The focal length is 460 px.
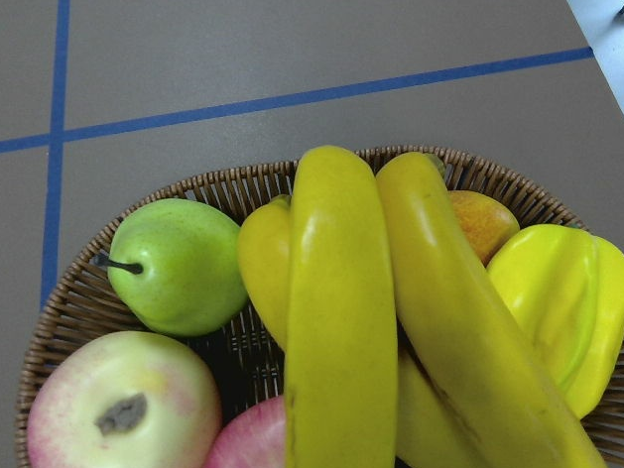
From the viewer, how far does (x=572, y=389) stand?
0.19 metres

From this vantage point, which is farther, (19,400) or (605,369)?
(19,400)

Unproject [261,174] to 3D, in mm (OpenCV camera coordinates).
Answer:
(-29, -35, 266)

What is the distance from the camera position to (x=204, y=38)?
1.175 feet

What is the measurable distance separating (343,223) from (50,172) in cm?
25.4

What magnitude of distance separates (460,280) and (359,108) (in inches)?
7.78

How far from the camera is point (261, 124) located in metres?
0.33

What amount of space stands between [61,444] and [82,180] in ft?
0.63

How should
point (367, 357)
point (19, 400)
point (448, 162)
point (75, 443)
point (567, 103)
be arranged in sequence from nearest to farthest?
point (367, 357) → point (75, 443) → point (19, 400) → point (448, 162) → point (567, 103)

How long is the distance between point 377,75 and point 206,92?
0.13 metres

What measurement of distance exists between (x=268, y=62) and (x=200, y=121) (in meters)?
0.07

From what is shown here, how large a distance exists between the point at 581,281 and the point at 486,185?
9.1cm

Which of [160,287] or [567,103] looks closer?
[160,287]

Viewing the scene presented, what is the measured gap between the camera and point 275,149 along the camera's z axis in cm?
32.1

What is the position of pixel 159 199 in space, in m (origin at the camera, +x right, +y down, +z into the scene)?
(-0.087, -0.019, 0.260)

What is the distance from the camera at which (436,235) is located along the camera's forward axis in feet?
0.57

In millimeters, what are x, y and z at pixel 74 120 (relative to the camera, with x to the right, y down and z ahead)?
(-173, -83, 334)

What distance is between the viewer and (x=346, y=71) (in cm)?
34.3

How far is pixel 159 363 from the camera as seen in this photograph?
7.70 inches

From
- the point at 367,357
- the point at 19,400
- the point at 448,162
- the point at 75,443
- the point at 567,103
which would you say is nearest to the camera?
the point at 367,357

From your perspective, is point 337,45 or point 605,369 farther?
point 337,45

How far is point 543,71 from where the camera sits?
1.111 feet

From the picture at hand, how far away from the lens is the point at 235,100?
336 mm
